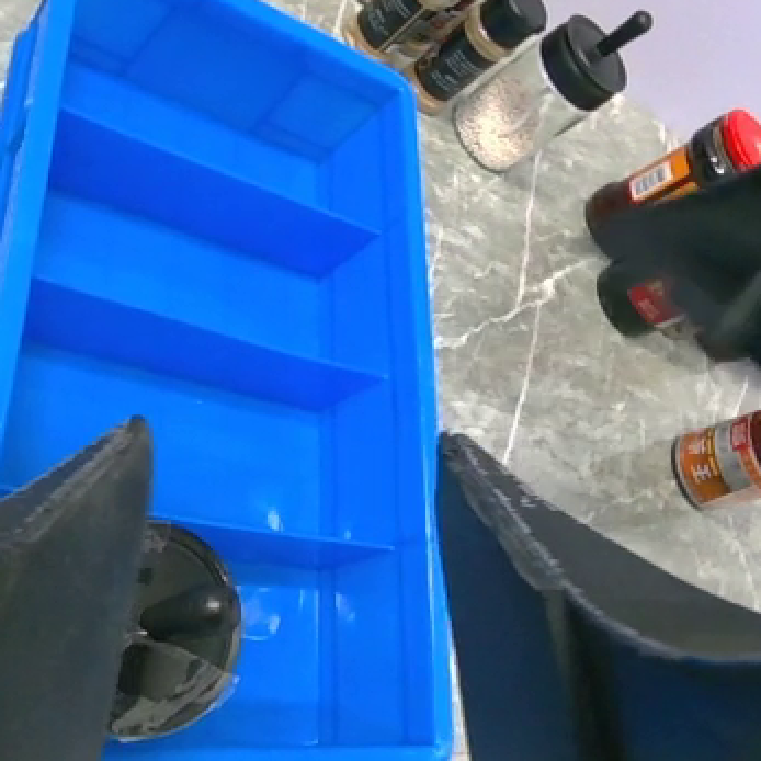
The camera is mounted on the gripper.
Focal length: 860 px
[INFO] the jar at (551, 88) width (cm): 5.9
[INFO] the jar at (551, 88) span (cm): 14.9
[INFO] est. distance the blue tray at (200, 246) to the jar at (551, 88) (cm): 28.3
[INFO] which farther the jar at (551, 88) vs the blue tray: jar
